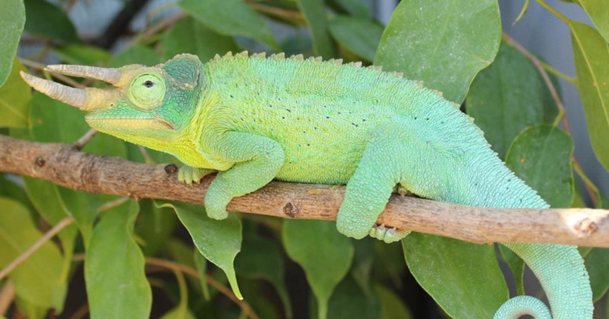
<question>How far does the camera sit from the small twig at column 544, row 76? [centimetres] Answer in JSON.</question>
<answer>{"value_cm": 40}</answer>
